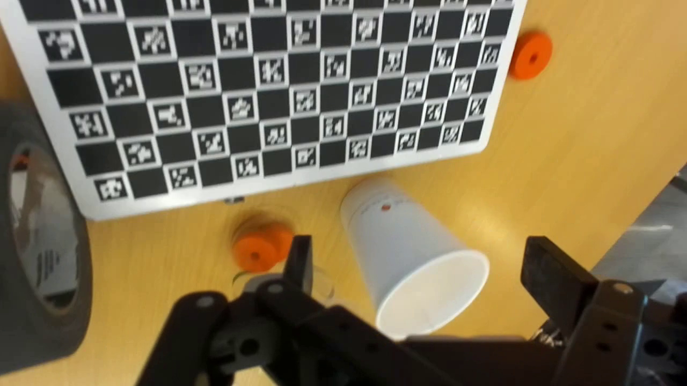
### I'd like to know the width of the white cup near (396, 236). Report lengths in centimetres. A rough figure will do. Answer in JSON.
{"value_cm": 7}

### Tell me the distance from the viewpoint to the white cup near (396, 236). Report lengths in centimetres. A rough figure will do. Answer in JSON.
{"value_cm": 27}

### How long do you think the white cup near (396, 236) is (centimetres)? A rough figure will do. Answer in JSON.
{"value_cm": 12}

